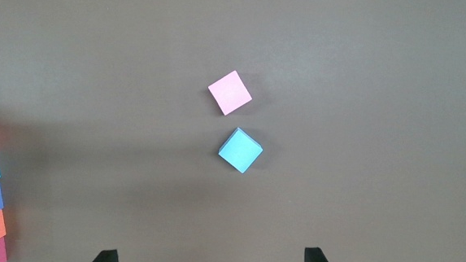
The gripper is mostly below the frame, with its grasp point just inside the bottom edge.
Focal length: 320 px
<question>If I wanted my jaws lined up with the blue block near (241, 150), how far would I slide sideways? [centimeters] Reply in plain English.</question>
<answer>Estimate: 3.0 cm right.</answer>
<question>How far are the fingers' ends from the pink block near (229, 93)? [centimeters] Reply in plain English.</question>
<answer>That's about 43.9 cm.</answer>
<question>In the approach direction, what's the distance between the fingertips and the blue block near (241, 150)? [centimeters] Reply in plain English.</question>
<answer>The blue block near (241, 150): 43.1 cm.</answer>
